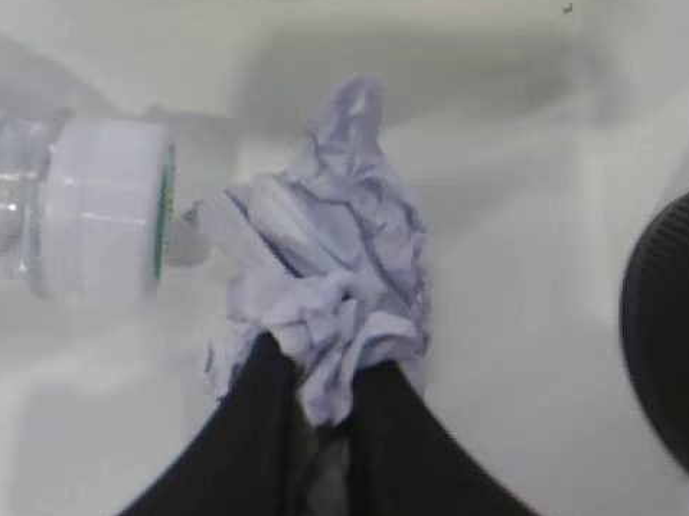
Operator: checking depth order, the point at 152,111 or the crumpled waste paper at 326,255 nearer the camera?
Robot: the crumpled waste paper at 326,255
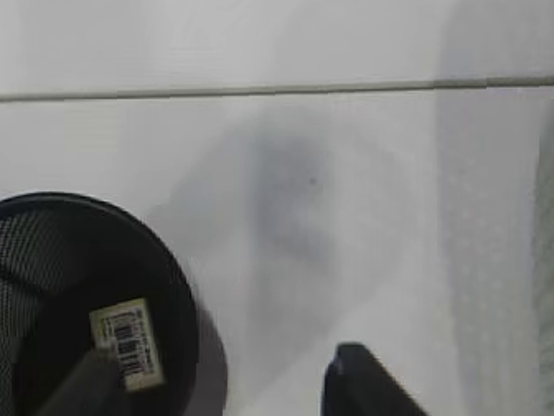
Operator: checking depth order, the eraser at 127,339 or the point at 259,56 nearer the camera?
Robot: the eraser at 127,339
